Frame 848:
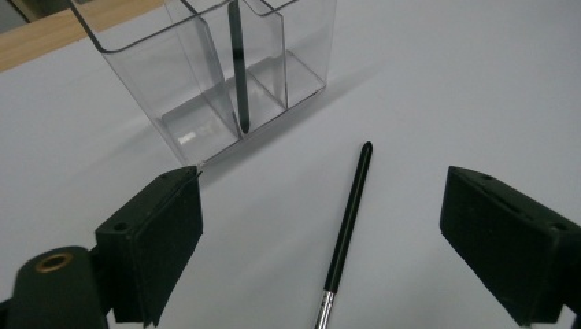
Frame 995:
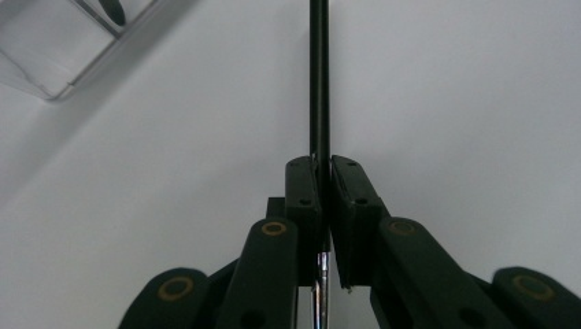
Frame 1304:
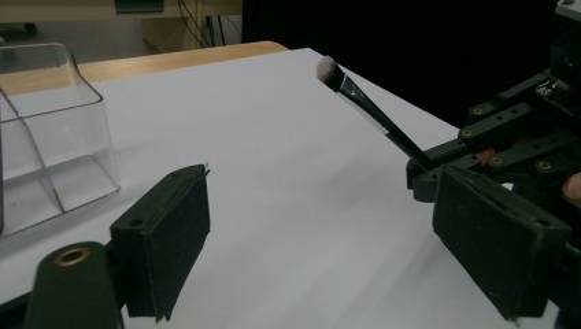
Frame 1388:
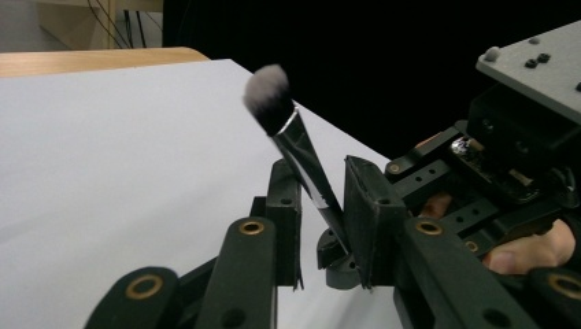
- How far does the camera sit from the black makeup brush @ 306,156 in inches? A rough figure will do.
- 3in.
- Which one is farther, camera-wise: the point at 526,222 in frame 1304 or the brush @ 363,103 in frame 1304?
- The brush @ 363,103 in frame 1304.
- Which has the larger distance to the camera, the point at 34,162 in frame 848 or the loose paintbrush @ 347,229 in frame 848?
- The point at 34,162 in frame 848.
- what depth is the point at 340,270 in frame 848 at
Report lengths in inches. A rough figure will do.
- 7in.
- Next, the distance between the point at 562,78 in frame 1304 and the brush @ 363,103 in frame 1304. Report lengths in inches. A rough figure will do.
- 6in.
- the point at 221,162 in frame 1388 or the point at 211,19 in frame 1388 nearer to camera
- The point at 221,162 in frame 1388.
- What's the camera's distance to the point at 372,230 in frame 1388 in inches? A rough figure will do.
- 3in.
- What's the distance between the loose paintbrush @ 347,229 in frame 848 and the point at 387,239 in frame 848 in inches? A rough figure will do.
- 1in.
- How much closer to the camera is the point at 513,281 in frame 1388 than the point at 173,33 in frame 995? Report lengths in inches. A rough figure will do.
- 3in.
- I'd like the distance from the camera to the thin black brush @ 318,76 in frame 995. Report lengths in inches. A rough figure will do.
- 4in.
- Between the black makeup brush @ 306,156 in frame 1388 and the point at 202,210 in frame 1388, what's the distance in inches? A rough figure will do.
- 8in.
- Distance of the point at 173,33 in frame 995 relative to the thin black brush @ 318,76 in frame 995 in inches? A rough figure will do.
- 3in.
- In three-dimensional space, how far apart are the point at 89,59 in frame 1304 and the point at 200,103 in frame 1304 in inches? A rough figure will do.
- 64in.
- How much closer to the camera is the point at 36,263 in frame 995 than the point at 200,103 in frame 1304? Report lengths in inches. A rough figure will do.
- 10in.
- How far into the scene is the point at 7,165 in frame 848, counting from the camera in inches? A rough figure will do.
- 8in.
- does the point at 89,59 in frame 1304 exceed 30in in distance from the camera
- Yes.
